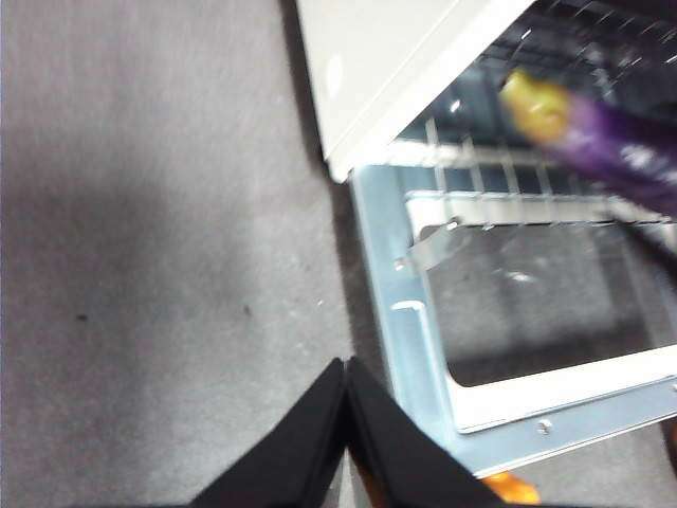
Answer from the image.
Depth estimate for the oven door seen at x=422, y=349, please.
238 mm
Can you tell me whether the tabletop seen at x=159, y=265 or the spot at x=37, y=351 is closer to the camera?
The spot at x=37, y=351
How far apart are the oven door seen at x=422, y=349 and the tabletop seen at x=159, y=265 in real space, point to point?
137 mm
please estimate depth for the spot at x=344, y=178
269 mm
What's the z-distance of the spot at x=139, y=474 from the camera?
208 mm
Does the camera see the spot at x=474, y=272 from a shorter distance than the spot at x=115, y=46?
Nope
Is the spot at x=493, y=440 in excess of 100 mm from the lens?
Yep
what is distance of the spot at x=516, y=221 to the camera
340 mm
